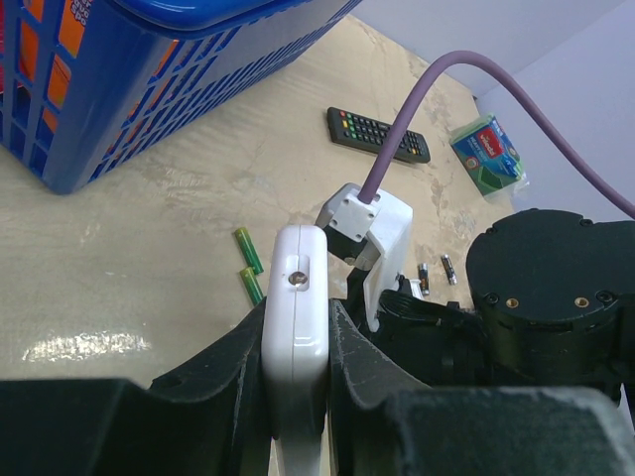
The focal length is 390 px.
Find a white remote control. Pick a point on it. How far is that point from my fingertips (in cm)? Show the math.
Where the fingertips would meet: pixel (302, 305), depth: about 14.8 cm
White remote control: pixel (296, 311), depth: about 9.8 cm
Forward = object depth - fingertip depth = 9.8 - 14.8 = -5.0 cm
Right of the fingertips: about 0.1 cm
Down from the fingertips: about -0.7 cm
Straight-line distance = sqrt(forward^2 + right^2 + down^2) = sqrt((-5.0)^2 + 0.1^2 + (-0.7)^2) = 5.0 cm
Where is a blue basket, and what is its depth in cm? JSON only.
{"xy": [133, 93], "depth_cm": 16.5}
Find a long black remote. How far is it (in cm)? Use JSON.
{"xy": [351, 129], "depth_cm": 48.4}
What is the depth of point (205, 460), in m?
0.06
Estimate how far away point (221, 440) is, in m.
0.06
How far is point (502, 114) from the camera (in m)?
0.88
